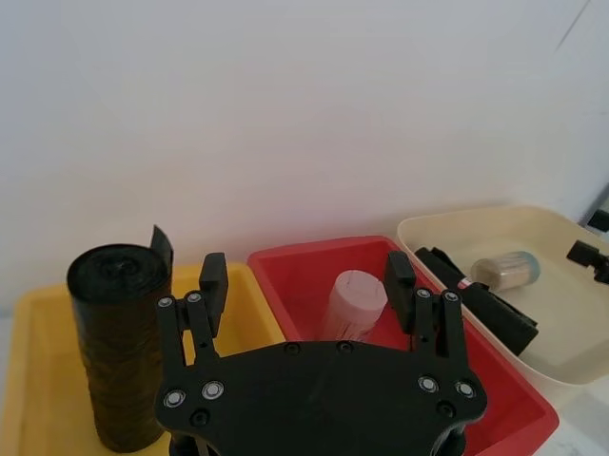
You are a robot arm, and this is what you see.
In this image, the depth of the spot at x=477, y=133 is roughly nineteen inches.
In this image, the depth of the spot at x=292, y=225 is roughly eighteen inches.
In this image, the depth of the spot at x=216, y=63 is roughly twelve inches.
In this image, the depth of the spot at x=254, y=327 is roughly thirteen inches.
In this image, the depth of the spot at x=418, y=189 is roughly twenty inches.
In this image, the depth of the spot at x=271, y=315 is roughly twelve inches.
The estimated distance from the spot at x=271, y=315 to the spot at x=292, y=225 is six inches.
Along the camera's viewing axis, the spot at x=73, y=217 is thirteen inches out.
